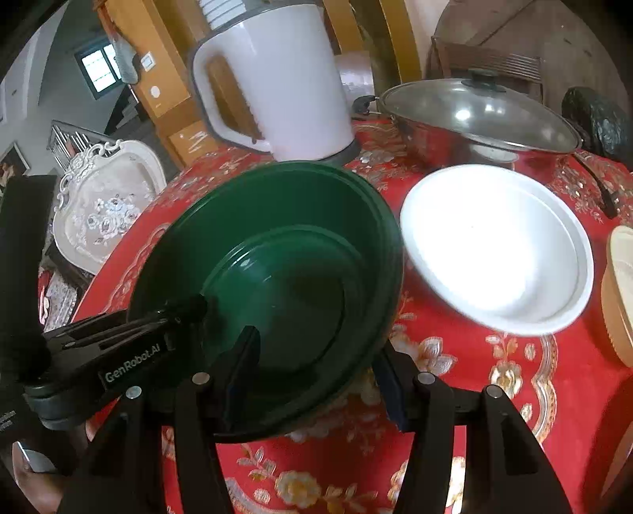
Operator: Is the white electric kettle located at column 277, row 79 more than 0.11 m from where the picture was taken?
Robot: yes
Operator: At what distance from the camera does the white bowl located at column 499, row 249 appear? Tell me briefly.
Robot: About 0.166 m.
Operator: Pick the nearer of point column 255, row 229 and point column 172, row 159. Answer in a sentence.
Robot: That's point column 255, row 229.
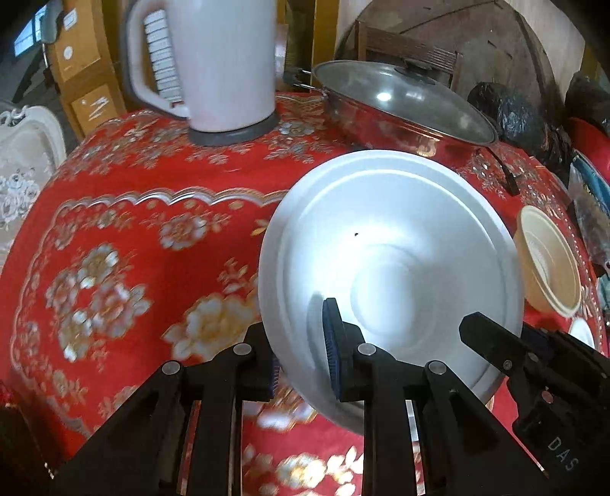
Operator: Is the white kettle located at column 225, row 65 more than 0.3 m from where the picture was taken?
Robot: no
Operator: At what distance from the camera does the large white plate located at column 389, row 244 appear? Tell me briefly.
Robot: About 0.154 m.
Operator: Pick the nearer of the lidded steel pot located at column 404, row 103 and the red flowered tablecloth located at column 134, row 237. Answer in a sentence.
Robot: That's the red flowered tablecloth.
